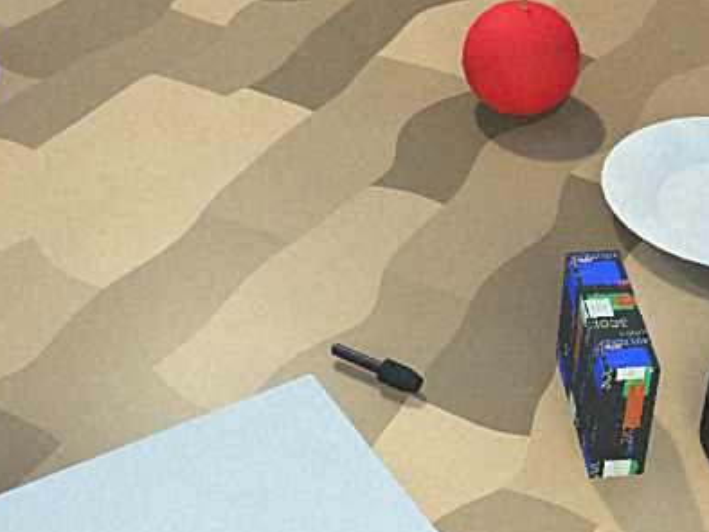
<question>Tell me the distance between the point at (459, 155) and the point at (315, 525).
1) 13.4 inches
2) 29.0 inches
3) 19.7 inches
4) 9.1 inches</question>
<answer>1</answer>
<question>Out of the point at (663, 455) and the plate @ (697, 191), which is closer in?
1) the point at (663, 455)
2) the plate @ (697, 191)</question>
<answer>1</answer>
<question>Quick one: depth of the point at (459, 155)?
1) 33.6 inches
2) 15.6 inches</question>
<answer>1</answer>
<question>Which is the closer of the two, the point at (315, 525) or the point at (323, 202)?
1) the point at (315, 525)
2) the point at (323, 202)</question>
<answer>1</answer>
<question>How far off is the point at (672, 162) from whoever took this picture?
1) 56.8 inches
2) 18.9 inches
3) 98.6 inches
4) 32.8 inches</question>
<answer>4</answer>
